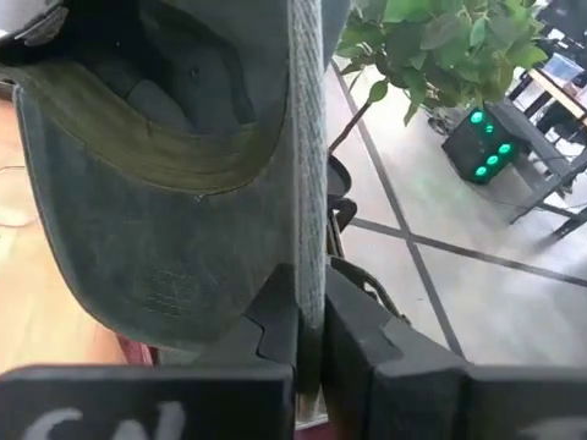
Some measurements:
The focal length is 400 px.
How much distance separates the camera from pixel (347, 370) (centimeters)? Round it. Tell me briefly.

Along the camera's viewing axis, pixel (347, 370) is 7 cm out.

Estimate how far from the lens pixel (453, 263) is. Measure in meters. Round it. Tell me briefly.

Pixel (453, 263) sits 2.59 m from the camera.

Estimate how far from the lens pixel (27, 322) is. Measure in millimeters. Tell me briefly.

Along the camera's viewing axis, pixel (27, 322) is 392 mm out.

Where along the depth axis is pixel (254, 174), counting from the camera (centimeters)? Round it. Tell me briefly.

From the lens, pixel (254, 174) is about 13 cm away.

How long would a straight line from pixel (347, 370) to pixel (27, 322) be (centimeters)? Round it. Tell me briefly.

The Euclidean distance from pixel (347, 370) to pixel (27, 322) measures 44 cm.

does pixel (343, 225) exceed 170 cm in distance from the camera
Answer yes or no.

no

